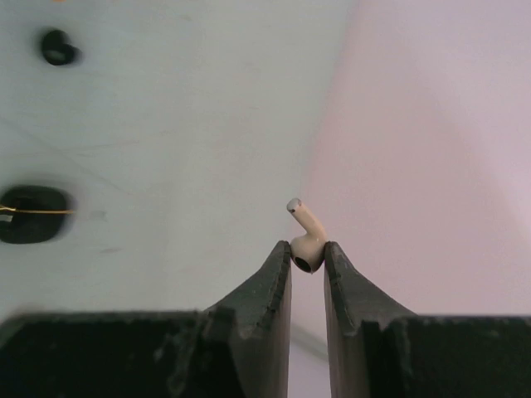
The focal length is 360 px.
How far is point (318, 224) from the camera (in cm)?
14.2
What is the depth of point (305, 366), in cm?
76.4
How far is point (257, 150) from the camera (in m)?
0.539
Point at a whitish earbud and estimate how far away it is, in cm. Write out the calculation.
Position in the image: (309, 244)
Edges: (305, 205), (311, 271)
Apparent size = sqrt((311 - 305)^2 + (271 - 205)^2) = 66 px
True size: about 2.6 cm
Distance from the camera = focal length * true size / apparent size = 360 * 2.6 / 66 = 14.2 cm
